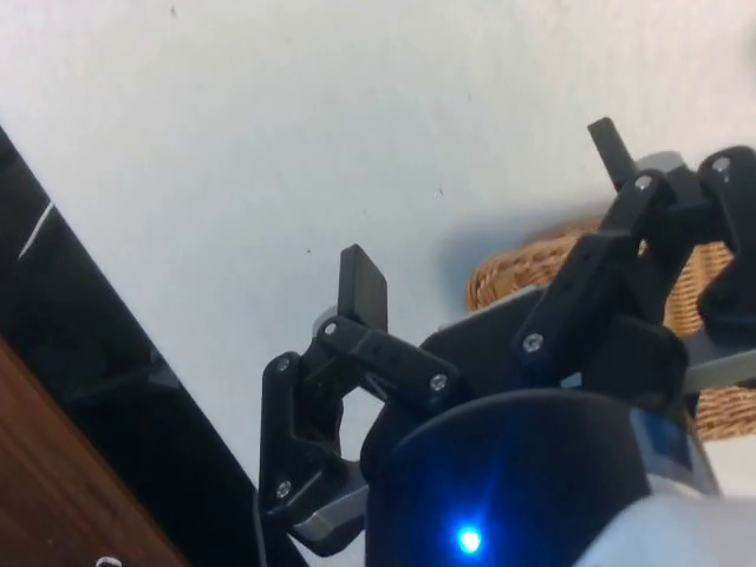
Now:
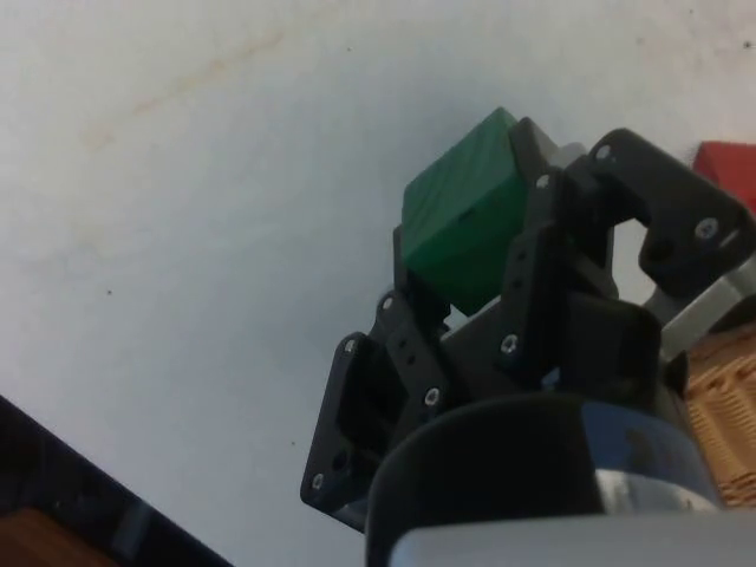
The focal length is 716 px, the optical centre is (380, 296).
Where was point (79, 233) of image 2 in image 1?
out of view
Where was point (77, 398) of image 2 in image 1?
[92, 151]
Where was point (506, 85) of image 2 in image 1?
out of view
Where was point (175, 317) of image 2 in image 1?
[235, 62]
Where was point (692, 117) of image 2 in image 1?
out of view
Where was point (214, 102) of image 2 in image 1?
out of view
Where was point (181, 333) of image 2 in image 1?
[234, 86]
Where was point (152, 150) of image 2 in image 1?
out of view
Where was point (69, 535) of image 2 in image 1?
[10, 352]
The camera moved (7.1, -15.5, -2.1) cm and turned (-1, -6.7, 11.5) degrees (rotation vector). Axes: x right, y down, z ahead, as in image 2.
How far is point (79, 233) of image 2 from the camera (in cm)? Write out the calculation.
Match in image 1: out of view, so can't triangulate
Depth ≈ 44.7 cm
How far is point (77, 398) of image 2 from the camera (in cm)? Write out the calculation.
Match in image 1: (92, 151)
Lens distortion: small
With the camera's turn undone = (92, 151) rotated by (1, 6.7, -11.5) degrees = (161, 194)
Parallax in y = 194 − 398 = -204 px
Pixels from centre = 194 − 296 = -102 px
Depth = (focal length × move down − pixels from centre × move ahead) / parallax = (716 × (-15.5) − (-102) × (-2.1)) / (-204) = (-11098 − 214.2) / (-204) = -11312.2 / (-204) = 55.5 cm
